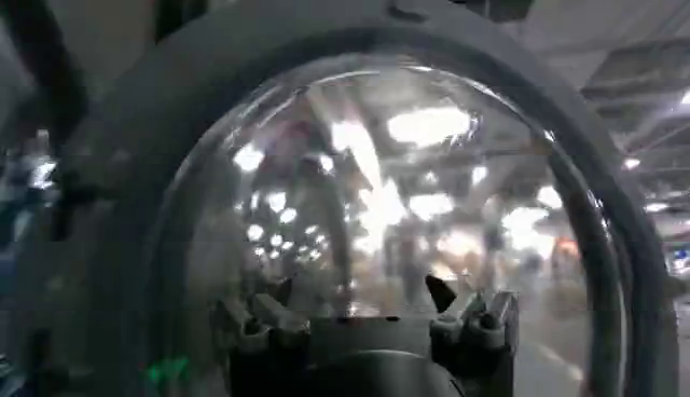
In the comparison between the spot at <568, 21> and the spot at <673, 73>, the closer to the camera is the spot at <568, 21>.
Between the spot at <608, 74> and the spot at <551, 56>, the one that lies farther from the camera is the spot at <608, 74>.
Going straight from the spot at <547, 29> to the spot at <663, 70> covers 3.5 meters.
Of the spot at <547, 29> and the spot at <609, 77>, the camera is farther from the spot at <609, 77>.
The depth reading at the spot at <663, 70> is 6.1 meters.
